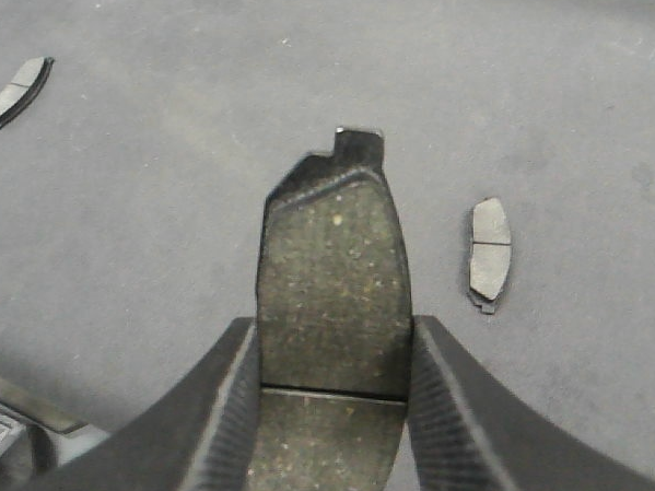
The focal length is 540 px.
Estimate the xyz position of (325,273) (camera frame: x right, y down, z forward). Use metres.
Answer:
(0.000, 0.006, 0.117)

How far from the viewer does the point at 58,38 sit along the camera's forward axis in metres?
0.70

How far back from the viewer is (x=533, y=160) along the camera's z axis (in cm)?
53.3

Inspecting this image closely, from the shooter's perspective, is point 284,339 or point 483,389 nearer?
point 483,389

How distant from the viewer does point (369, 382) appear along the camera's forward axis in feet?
0.40

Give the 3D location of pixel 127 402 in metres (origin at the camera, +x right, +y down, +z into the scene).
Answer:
(-0.174, 0.137, 0.485)

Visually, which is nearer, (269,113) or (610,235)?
(610,235)

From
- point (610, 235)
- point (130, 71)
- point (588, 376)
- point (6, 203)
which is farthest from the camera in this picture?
point (130, 71)

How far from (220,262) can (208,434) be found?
1.507 ft

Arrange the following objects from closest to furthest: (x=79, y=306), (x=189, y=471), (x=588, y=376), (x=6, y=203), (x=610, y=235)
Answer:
(x=189, y=471), (x=588, y=376), (x=610, y=235), (x=79, y=306), (x=6, y=203)

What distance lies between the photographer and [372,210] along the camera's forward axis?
0.12 m

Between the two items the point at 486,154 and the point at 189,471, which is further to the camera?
the point at 486,154

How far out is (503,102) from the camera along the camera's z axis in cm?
57.0

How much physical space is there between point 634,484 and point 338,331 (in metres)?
0.07

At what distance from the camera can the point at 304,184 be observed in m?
0.12

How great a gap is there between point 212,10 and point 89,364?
459mm

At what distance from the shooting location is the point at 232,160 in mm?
581

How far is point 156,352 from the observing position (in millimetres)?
499

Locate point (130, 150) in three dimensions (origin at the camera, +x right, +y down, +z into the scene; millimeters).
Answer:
(-220, -107, 607)

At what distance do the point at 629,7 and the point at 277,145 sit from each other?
433mm

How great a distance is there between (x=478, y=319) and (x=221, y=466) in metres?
0.42

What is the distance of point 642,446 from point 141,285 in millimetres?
446

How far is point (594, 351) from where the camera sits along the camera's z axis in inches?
17.56
